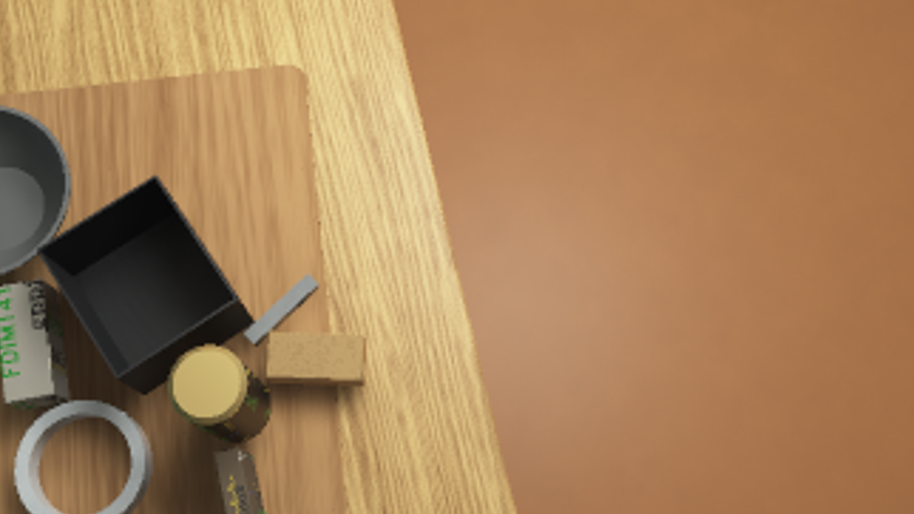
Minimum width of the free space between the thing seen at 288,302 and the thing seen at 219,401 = 2.3 centimetres
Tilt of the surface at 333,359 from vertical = 90°
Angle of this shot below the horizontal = 76°
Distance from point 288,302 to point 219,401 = 15.5 centimetres
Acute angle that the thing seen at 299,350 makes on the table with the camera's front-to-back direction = 87°
